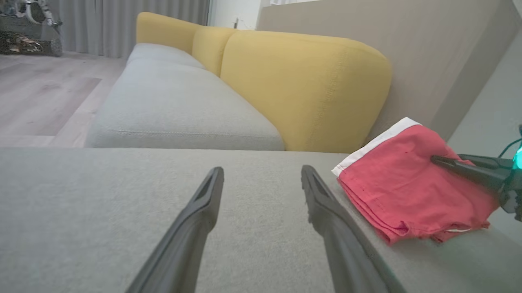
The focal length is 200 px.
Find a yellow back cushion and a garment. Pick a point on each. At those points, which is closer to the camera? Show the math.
Yellow back cushion: pixel (305, 85), depth: about 66.7 cm
Garment: pixel (400, 183), depth: about 28.5 cm
Depths: 28.5 < 66.7
Closer: garment
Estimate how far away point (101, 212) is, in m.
0.21
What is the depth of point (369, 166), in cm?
31.1
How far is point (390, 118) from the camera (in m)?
0.74
